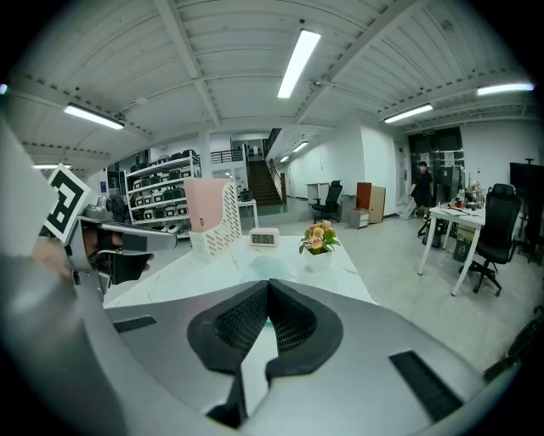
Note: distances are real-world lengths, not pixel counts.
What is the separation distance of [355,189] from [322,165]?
155.1 cm

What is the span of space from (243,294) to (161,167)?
348.0 cm

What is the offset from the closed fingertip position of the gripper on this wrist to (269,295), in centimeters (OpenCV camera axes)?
(0.6, 1.3, -0.9)

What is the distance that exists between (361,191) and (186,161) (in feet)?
13.203

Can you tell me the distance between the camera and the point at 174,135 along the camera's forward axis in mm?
2580

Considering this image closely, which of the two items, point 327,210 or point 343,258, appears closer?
point 343,258

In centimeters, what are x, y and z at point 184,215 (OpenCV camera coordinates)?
(-189.7, -2.1, 255.1)

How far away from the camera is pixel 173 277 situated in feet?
1.202

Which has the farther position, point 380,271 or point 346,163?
point 346,163

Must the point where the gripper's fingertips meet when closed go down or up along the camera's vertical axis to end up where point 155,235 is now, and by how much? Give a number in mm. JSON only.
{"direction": "up", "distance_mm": 29}

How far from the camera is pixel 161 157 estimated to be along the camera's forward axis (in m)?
2.299

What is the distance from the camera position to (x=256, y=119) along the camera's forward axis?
2.831 meters

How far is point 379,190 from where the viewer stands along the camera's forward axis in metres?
2.465

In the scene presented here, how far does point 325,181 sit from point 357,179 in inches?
48.59

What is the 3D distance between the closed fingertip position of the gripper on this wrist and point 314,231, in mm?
279

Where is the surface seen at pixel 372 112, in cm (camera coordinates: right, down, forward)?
(264.3, -266.2, 224.4)

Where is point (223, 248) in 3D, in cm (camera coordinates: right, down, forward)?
(-20.6, 14.1, 53.4)

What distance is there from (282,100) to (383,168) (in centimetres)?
293.1

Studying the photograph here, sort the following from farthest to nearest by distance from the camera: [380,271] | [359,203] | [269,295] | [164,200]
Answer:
[359,203] → [164,200] → [380,271] → [269,295]

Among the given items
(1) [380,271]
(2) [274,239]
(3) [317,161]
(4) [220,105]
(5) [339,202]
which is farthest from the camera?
(3) [317,161]

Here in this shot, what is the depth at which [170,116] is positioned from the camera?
6.392 ft

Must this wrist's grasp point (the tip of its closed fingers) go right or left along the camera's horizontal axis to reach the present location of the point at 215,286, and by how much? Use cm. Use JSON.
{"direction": "left", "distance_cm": 15.4}

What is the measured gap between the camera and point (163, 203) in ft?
8.476

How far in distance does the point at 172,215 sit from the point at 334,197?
3.991m

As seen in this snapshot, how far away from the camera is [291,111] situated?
269.0 centimetres

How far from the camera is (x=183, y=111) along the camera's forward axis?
197.3 centimetres

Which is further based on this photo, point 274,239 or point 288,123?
point 288,123
